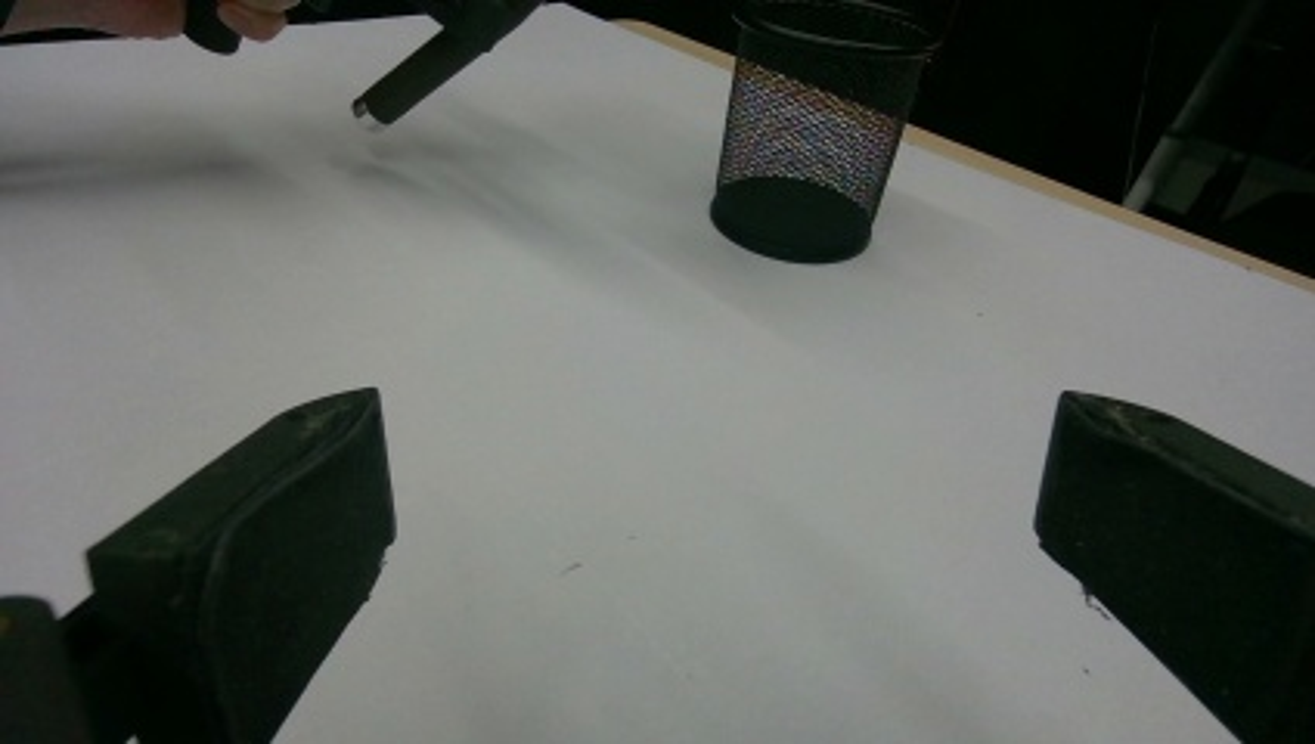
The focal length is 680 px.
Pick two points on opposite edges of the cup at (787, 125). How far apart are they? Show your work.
Actual size ≈ 7.7 cm
Edges: (726, 118), (898, 140)
Size in the image = √((898 − 726)² + (140 − 118)²) = 173 px
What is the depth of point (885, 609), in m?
0.181
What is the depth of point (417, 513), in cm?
19.0
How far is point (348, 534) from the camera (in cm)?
7.5
